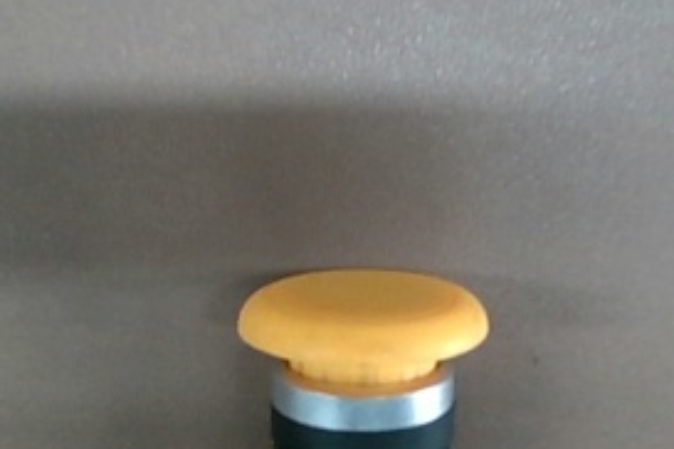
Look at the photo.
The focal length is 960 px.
> What size is the yellow button at (349, 326) along its longest edge?
A: 0.011 metres
B: 0.080 metres
C: 0.041 metres
D: 0.021 metres
C
